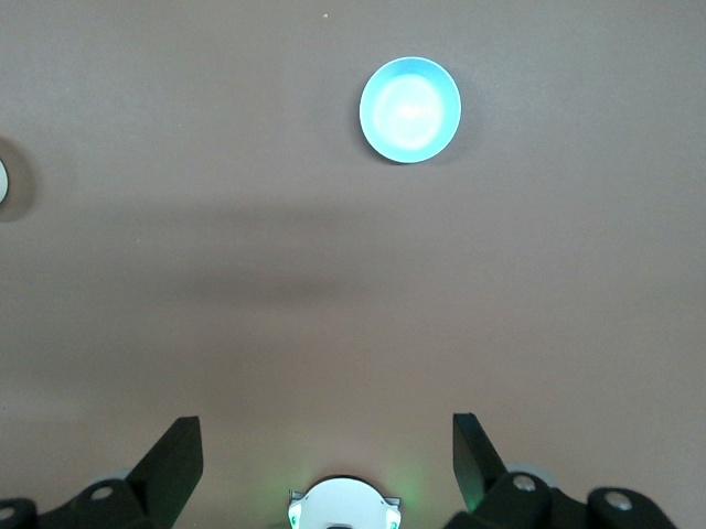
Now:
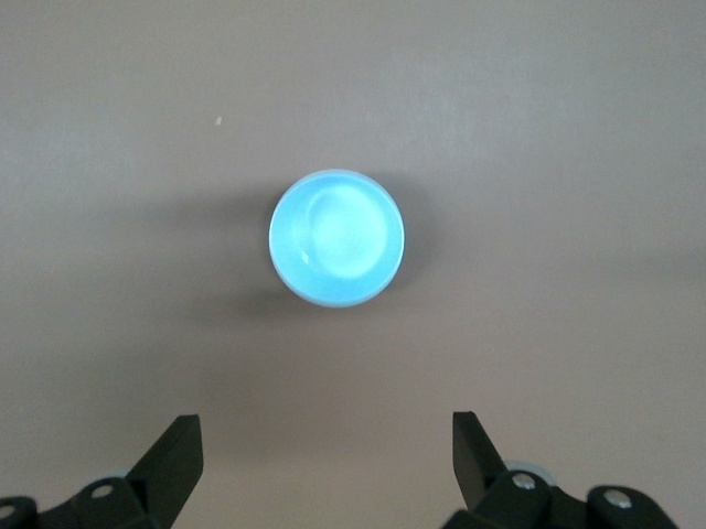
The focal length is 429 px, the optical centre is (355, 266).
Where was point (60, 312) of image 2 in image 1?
[177, 158]
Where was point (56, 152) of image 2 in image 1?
[196, 26]
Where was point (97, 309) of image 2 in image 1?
[208, 158]
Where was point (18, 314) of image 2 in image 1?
[144, 157]
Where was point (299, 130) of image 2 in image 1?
[387, 28]
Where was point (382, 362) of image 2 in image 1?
[425, 222]
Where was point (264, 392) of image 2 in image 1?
[329, 240]
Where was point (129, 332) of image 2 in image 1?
[230, 179]
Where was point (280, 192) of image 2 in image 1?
[366, 76]
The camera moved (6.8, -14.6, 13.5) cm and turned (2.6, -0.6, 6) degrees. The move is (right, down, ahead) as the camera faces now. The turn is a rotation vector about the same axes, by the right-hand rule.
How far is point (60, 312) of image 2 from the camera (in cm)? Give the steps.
Same point in image 1: (177, 158)
Lens distortion: small
With the camera's turn undone = (177, 158) rotated by (-2.6, 0.6, -6) degrees = (175, 197)
Shift in x = 175 − 60 = 115 px
Pixels from centre = 175 − 355 = -180 px
Depth = (focal length × move right − pixels from centre × move ahead) / shift = (429 × 6.8 − (-180) × 13.5) / 115 = (2917.2 − (-2430)) / 115 = 5347.2 / 115 = 46.5 cm
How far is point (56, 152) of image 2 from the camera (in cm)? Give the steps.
Same point in image 1: (196, 26)
Lens distortion: small
With the camera's turn undone = (196, 26) rotated by (-2.6, 0.6, -6) degrees = (182, 69)
Shift in x = 182 − 56 = 126 px
Pixels from centre = 182 − 355 = -173 px
Depth = (focal length × move right − pixels from centre × move ahead) / shift = (429 × 6.8 − (-173) × 13.5) / 126 = (2917.2 − (-2335.5)) / 126 = 5252.7 / 126 = 41.7 cm
